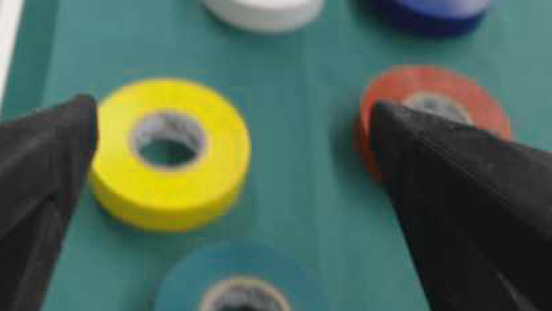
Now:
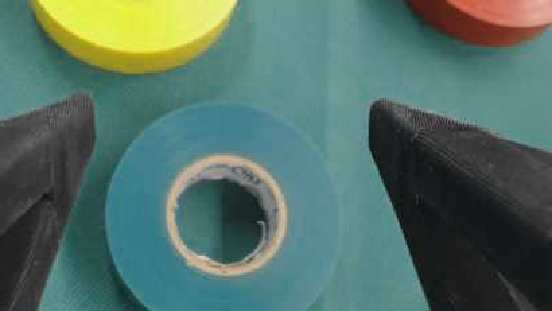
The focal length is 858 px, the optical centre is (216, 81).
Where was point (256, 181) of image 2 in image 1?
[267, 300]
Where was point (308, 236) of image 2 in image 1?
out of view
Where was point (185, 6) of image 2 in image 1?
[206, 176]
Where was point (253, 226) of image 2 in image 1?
out of view
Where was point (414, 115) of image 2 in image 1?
on the gripper
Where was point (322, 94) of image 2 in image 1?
[314, 244]
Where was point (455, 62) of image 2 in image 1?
hidden
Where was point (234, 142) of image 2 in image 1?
[249, 268]
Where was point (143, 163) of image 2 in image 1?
[181, 285]
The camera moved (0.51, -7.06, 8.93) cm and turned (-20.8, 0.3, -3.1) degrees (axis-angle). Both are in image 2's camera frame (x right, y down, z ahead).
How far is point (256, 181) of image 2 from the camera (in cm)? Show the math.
In image 1: (267, 300)
Lens distortion: small
With the camera's turn undone = (267, 300) rotated by (20.8, -0.3, 3.1) degrees = (258, -14)
Shift in y = -14 - 181 = -195 px
Pixels from centre = -14 - 81 = -95 px
Depth = (focal length · move down - pixels from centre · move ahead) / shift = (858 · (-7.06) - (-95) · 8.93) / (-195) = (-6057.48 - (-848.35)) / (-195) = -5209.13 / (-195) = 26.7 cm
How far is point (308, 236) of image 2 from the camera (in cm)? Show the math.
In image 1: out of view, so can't triangulate
Depth ≈ 25.6 cm
